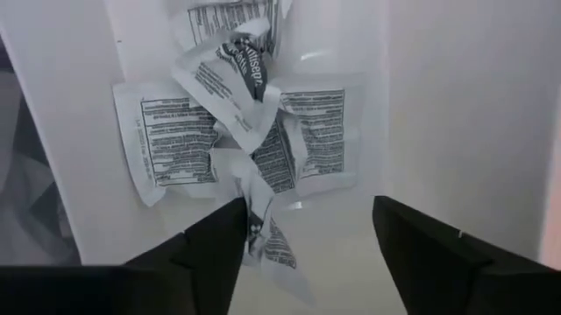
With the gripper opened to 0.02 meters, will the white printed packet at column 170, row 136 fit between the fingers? no
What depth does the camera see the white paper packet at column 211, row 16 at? roughly 0.119 meters
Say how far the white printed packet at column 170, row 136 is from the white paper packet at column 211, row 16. roughly 0.056 meters
